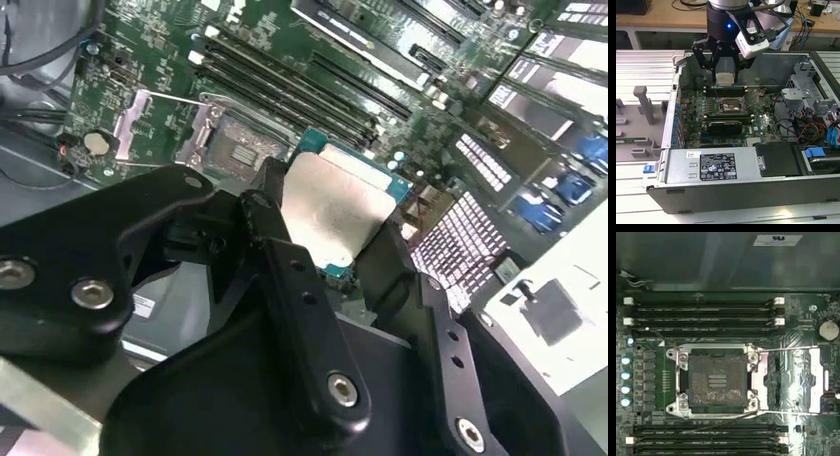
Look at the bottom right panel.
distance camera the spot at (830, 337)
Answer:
34.9 cm
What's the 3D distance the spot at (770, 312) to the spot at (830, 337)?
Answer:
6.6 cm
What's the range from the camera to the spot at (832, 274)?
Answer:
31.1 cm
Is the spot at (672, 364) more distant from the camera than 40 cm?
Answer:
no
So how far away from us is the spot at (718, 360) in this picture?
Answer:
33.1 cm
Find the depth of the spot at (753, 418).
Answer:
33.0 cm
